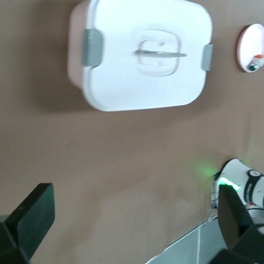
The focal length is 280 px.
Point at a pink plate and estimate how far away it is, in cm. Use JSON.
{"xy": [252, 47], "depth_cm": 106.7}
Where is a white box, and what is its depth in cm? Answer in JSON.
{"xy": [144, 47], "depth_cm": 56.4}
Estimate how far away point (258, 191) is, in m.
1.00
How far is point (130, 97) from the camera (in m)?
0.57
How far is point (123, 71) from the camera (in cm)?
54.2
